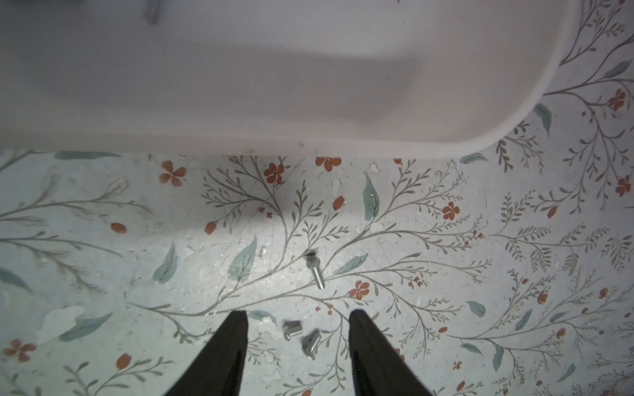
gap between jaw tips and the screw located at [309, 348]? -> 82 mm
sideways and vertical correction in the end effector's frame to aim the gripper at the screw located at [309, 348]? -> right 5 mm; down 74 mm
